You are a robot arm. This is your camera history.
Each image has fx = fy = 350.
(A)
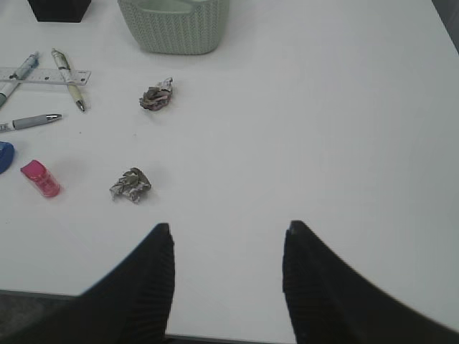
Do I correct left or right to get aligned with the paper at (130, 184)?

Left

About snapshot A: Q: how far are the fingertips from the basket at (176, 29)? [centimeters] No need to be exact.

Around 42 cm

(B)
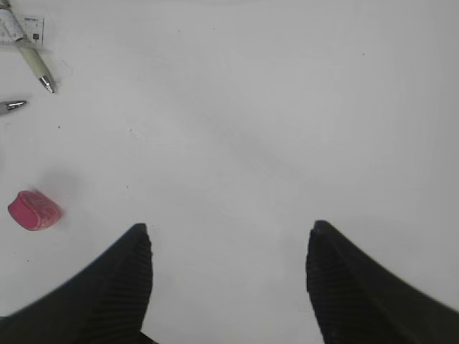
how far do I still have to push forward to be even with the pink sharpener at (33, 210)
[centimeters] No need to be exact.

Around 17 cm

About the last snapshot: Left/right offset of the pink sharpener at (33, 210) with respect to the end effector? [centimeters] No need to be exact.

17 cm left

